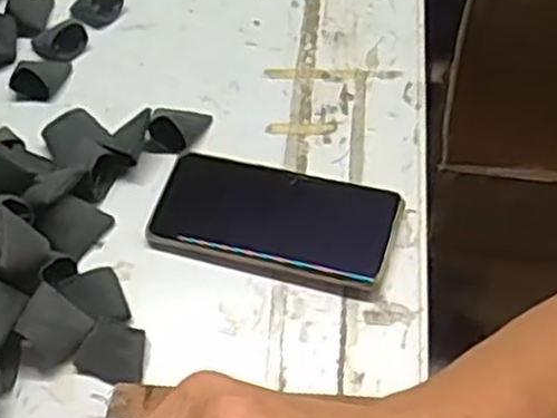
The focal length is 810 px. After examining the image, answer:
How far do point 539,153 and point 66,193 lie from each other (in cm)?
103.0

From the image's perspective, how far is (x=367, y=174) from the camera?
0.560m

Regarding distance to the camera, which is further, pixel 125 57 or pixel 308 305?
pixel 125 57

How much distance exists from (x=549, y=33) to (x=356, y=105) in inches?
25.11

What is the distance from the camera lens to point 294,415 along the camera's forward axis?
0.210m

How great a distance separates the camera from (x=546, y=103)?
1.271 meters

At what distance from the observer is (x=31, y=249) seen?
1.641 ft

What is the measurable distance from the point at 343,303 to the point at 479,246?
544 mm

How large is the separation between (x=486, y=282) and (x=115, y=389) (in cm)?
70.4

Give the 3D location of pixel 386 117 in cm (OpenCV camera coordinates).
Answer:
(7.9, -6.6, 59.2)

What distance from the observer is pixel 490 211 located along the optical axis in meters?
0.961

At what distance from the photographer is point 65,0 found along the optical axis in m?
0.692

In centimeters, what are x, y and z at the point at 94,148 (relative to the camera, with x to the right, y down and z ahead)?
(-13.3, -4.3, 58.6)

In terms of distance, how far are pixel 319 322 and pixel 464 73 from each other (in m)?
0.818

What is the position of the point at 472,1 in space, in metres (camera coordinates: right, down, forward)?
(0.258, -0.275, 1.080)

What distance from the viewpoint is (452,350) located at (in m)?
1.242

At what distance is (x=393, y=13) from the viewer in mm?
644

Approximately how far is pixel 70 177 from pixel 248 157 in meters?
0.123

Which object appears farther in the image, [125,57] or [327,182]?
[125,57]

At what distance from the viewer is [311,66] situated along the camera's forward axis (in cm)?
62.5

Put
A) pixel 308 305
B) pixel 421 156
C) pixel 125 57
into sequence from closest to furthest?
pixel 308 305, pixel 421 156, pixel 125 57

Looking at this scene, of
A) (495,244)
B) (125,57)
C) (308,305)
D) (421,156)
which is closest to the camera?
(308,305)

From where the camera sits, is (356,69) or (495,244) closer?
(356,69)
